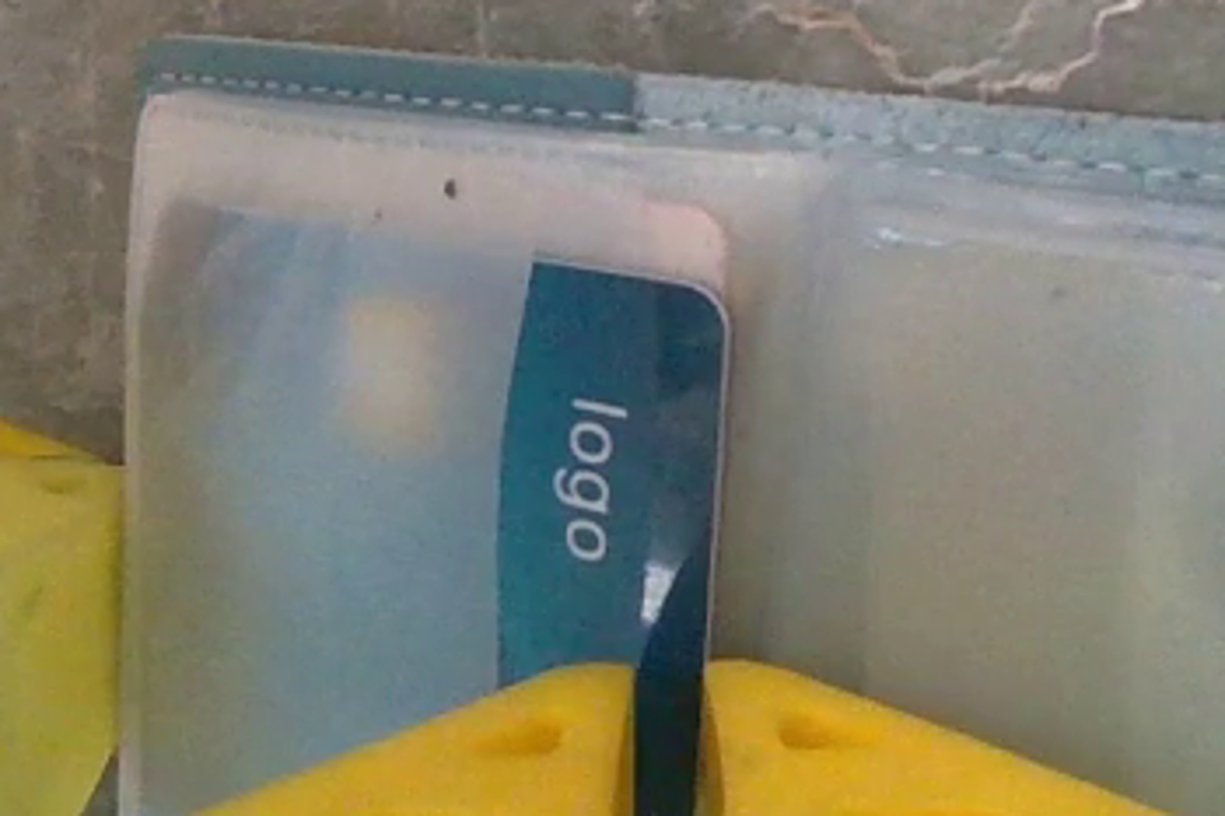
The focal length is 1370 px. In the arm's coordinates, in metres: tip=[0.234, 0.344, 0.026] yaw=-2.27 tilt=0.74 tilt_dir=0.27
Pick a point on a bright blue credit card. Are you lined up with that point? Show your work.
Bright blue credit card: pixel (607, 509)
Where the gripper would land if it went straight down: (744, 680)
Error right in the image ≈ -0.006 m
Error up in the image ≈ 0.013 m
Image right, in the arm's axes = (cos(yaw), sin(yaw)) = (cos(-2.27), sin(-2.27)) = (-0.644, -0.765)
Image up, in the arm's axes = (-sin(yaw), cos(yaw)) = (0.765, -0.644)
Move = error right × image right + error up × image up = -0.006 × (-0.644, -0.765) + 0.013 × (0.765, -0.644) = (0.014, -0.004) m
New position = tip + move = (0.234, 0.344) + (0.014, -0.004) = (0.248, 0.340) m
Distance to move = √(0.014² + (-0.004)²) = 0.015 m
Lined up (within 0.02 m)? 0.015 < 0.02, so yes
